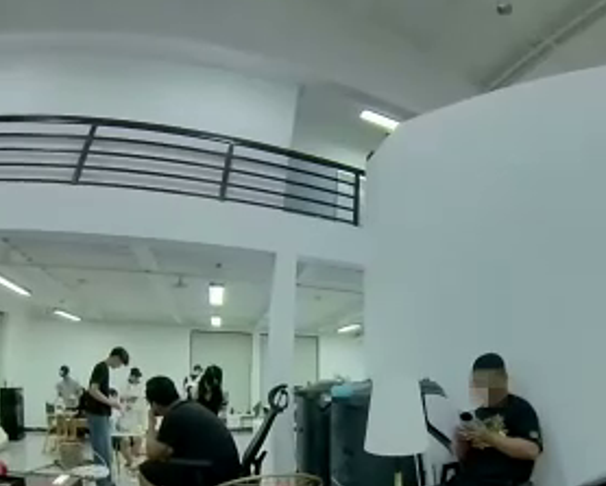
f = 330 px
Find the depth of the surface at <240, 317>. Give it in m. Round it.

6.7m.

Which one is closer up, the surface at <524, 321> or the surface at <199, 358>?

The surface at <524, 321> is in front.

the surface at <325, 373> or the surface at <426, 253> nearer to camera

That's the surface at <426, 253>.

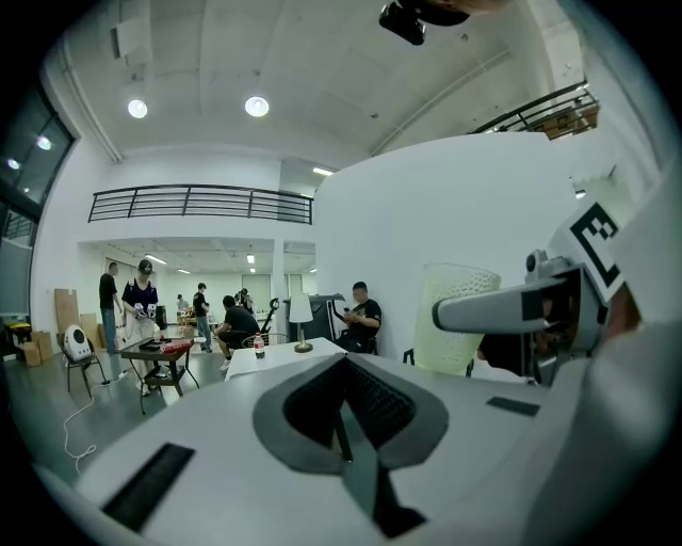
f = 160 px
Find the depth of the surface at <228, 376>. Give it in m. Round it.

0.6m.

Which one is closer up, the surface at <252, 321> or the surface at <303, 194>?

The surface at <252, 321> is in front.

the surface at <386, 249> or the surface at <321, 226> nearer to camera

That's the surface at <386, 249>.

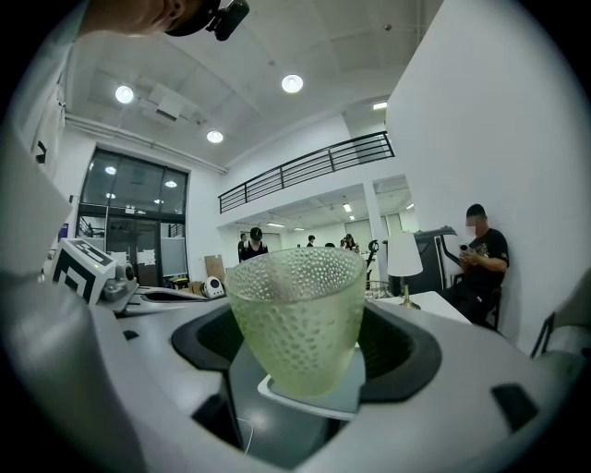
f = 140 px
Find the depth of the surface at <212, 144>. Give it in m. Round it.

4.5m.

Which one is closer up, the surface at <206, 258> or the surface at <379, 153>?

The surface at <379, 153> is in front.

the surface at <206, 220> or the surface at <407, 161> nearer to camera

That's the surface at <407, 161>.

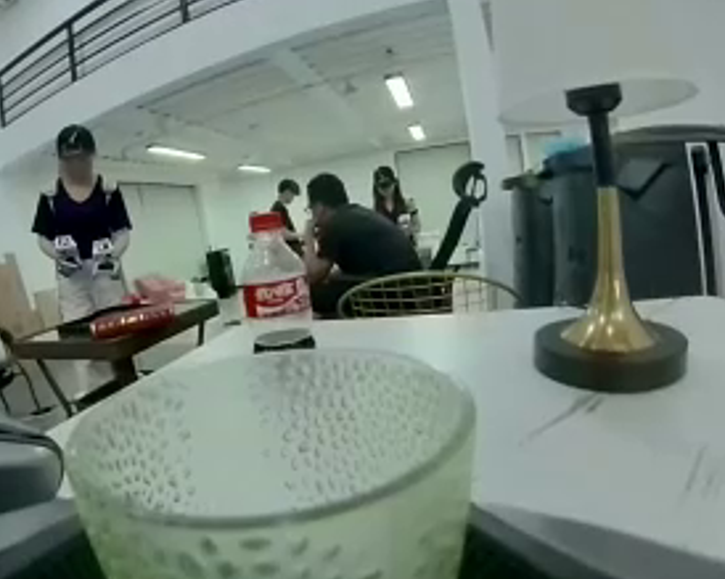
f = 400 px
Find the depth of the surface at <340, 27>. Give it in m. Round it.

2.7m.

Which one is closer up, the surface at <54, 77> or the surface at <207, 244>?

The surface at <54, 77> is in front.

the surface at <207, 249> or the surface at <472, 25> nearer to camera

That's the surface at <472, 25>.

